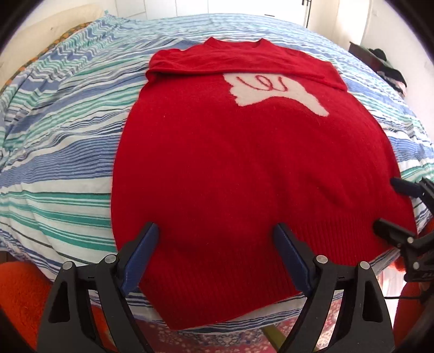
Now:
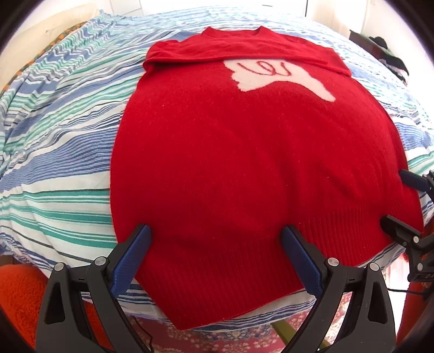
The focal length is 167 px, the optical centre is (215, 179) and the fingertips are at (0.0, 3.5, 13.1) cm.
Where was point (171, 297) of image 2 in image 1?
[167, 299]
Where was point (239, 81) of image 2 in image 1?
[237, 95]
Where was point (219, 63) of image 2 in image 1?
[218, 76]
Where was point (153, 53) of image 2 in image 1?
[156, 63]
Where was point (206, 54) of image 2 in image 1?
[206, 66]
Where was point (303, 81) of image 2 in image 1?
[298, 96]
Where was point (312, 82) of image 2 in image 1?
[308, 97]
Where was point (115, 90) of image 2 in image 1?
[117, 97]
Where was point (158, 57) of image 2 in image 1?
[160, 67]
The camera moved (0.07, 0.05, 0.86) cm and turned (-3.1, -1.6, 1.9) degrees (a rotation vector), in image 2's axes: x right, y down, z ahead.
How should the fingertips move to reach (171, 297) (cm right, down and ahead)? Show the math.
In image 1: (167, 299)
Lens distortion: too large to triangulate
Depth by eye ~ 8.0 cm
Right of the camera ~ -2.6 cm
Down from the camera ~ 7.2 cm
Offset = (right, down, depth) - fingertips = (-2.6, 7.2, 8.0) - (0.0, 3.5, 13.1) = (-2.6, 3.7, -5.1) cm
If I closed now, would that point be between the fingertips? no
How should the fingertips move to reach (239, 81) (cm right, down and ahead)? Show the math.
In image 1: (237, 95)
Lens distortion: too large to triangulate
Depth by eye ~ 15.2 cm
Right of the camera ~ 2.6 cm
Down from the camera ~ -10.3 cm
Offset = (right, down, depth) - fingertips = (2.6, -10.3, 15.2) - (0.0, 3.5, 13.1) = (2.6, -13.8, 2.1) cm
If I closed now, would that point be between the fingertips? no
